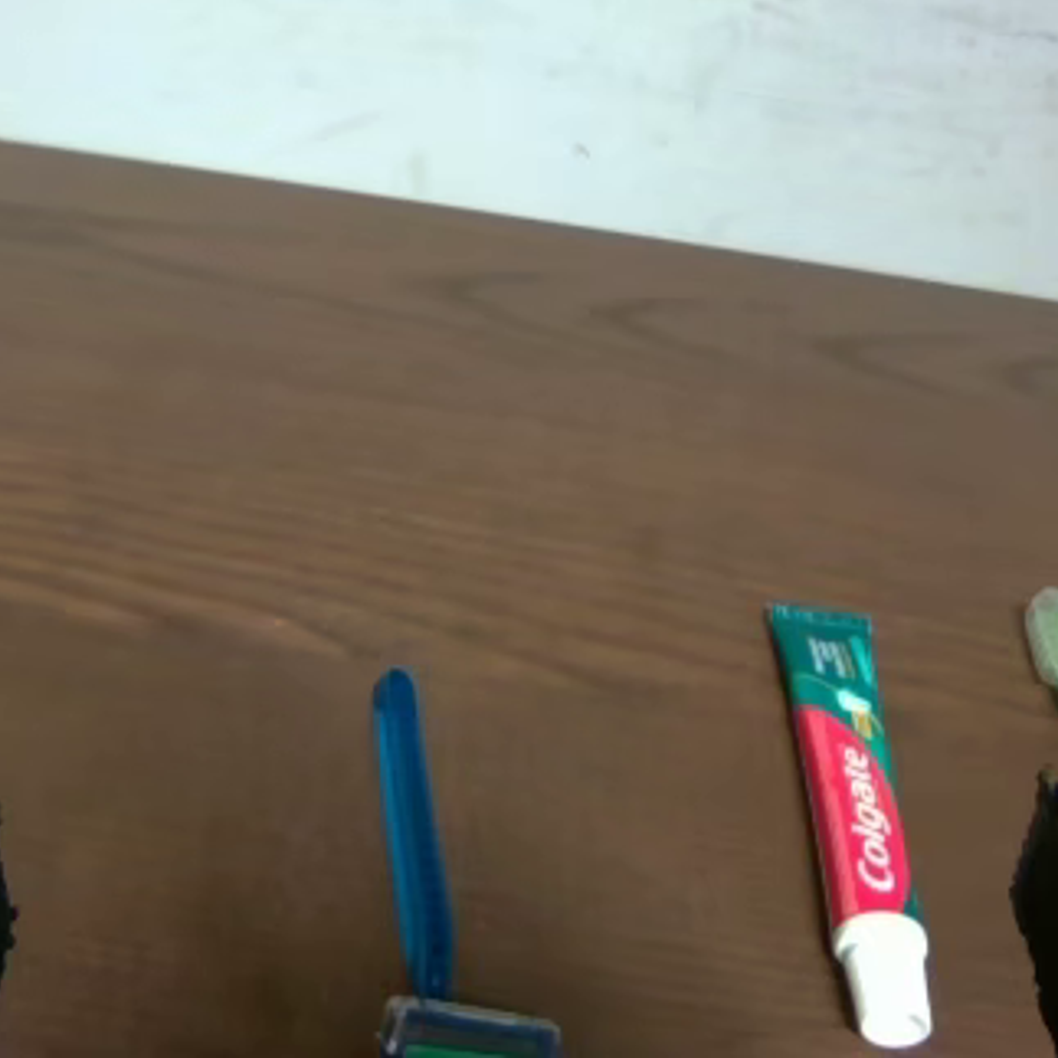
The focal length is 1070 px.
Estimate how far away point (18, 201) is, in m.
0.533
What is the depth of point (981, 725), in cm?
33.4
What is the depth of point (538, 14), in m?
0.531
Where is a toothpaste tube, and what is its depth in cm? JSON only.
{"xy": [823, 637], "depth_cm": 34.0}
